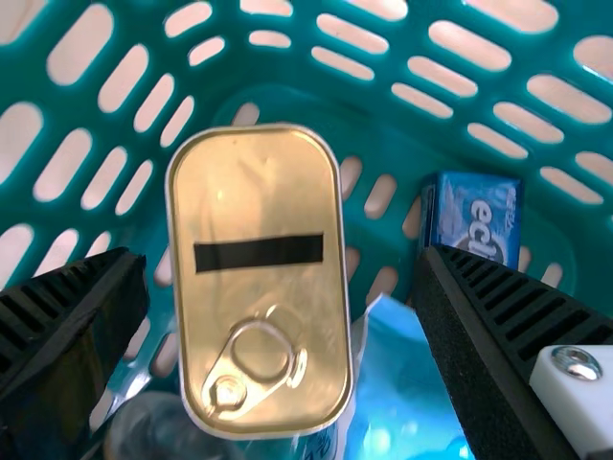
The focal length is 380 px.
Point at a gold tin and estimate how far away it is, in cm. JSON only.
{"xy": [263, 201], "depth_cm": 12.2}
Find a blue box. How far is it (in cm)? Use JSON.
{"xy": [473, 216], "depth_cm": 15.3}
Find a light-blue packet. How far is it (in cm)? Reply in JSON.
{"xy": [402, 383], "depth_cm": 12.4}
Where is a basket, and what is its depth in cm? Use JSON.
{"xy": [383, 144], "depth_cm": 17.2}
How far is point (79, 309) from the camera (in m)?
0.085
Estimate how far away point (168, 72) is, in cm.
12.6
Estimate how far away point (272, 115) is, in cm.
17.2
